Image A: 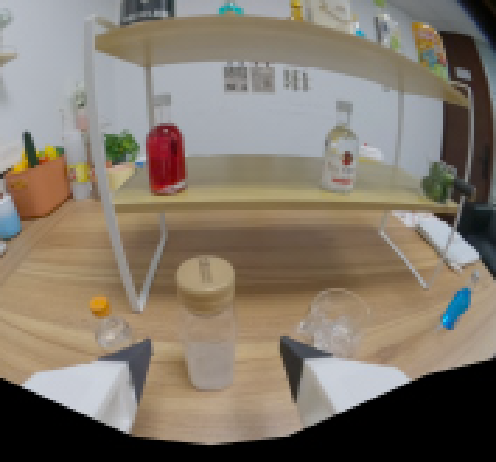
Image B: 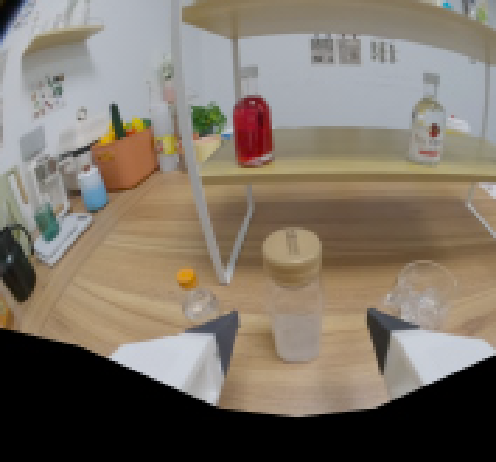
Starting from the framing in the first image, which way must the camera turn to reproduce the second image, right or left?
left
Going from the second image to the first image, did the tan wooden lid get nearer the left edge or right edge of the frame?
left edge
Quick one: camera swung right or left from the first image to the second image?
left
